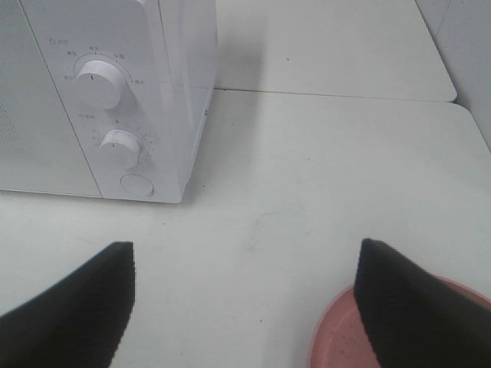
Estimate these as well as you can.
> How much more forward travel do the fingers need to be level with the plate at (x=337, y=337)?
0.173m.
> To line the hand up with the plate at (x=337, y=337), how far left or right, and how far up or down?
0.088m right; 0.198m down.
